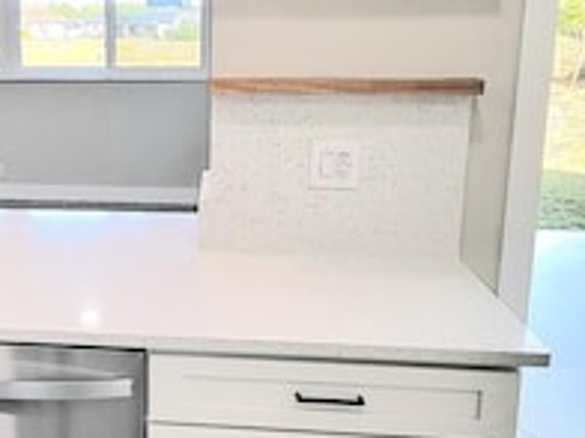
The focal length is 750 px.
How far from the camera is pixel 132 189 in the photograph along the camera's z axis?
6.16 m

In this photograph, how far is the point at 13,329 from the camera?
4.47 ft

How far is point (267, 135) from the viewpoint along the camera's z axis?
1846mm

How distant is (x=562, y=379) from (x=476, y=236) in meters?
0.83

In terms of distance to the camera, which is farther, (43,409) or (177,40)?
(177,40)

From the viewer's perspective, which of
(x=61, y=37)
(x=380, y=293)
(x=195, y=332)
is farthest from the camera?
(x=61, y=37)

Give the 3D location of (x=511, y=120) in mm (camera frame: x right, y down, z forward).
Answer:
(490, -237, 1904)

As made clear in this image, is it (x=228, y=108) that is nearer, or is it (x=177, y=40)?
(x=228, y=108)

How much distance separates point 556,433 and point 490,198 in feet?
3.24

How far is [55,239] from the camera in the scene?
1.95 meters

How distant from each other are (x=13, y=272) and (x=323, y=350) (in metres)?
0.75

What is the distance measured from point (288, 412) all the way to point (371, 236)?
613 millimetres

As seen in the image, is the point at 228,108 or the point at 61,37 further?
the point at 61,37

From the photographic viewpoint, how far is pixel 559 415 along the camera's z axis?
2.58 meters

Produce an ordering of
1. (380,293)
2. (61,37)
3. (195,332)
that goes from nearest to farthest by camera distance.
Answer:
(195,332) → (380,293) → (61,37)

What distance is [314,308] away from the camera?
1.57 meters

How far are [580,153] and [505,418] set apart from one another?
0.99 meters

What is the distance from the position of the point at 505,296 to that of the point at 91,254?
1.04m

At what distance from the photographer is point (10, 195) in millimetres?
6071

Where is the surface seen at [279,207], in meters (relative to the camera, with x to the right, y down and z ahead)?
(-0.05, -0.03, 1.91)

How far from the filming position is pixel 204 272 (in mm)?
1751

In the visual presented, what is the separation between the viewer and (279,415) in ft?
4.79

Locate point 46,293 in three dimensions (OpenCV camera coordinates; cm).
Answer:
(-53, 16, 154)
